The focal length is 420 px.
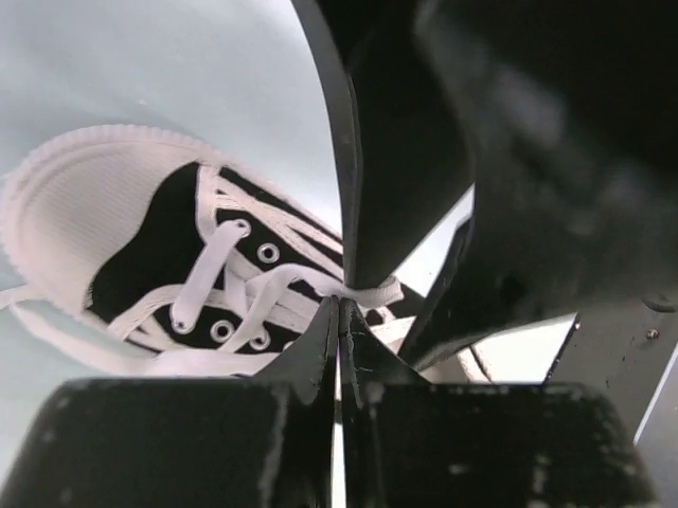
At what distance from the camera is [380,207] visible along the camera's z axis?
4.30 inches

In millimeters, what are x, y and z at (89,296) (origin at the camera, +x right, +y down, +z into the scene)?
(-99, 16, 161)

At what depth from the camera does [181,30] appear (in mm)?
199

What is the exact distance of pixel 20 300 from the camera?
184 millimetres

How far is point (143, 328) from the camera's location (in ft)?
0.530

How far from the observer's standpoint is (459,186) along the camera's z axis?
12.1cm

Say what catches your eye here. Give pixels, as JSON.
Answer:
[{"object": "white lace", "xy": [375, 297]}]

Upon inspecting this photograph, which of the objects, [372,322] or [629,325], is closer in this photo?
[372,322]

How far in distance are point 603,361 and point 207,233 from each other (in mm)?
326

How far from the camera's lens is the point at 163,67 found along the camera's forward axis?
197 mm

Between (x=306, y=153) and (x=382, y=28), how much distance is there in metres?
0.164

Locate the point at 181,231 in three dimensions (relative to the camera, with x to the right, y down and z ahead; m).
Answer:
(-0.066, -0.011, 0.168)

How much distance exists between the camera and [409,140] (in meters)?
0.094

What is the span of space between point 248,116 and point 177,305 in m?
0.108

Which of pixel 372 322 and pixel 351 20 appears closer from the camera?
pixel 351 20

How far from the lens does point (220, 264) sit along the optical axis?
16.1cm

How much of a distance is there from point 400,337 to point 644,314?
0.288m

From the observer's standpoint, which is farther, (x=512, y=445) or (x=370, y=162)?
(x=370, y=162)
